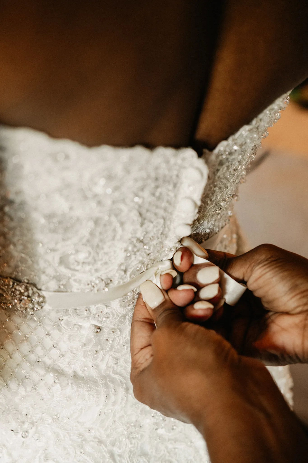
How far from the camera would you say the white satin ribbon near (125, 288) is (cm)? Reply in plain English.
=> Its depth is about 37.5 cm.
Need depth of the point at (253, 67) from the camera. (in cm) Reply in plain English.
=> Roughly 31.9 cm.
Please tell me the depth of the point at (147, 70) as seen from the camera. (in cm) Reply in plain English.
=> Somewhere near 27.9 cm.
Quick one: depth of the point at (217, 381) (cm)? Reply in plain English.
=> 29.9 cm or so.
What's the camera's distance to the point at (200, 386) (cm)? Reply in plain English.
=> The camera is 30.2 cm from the point at (200, 386).
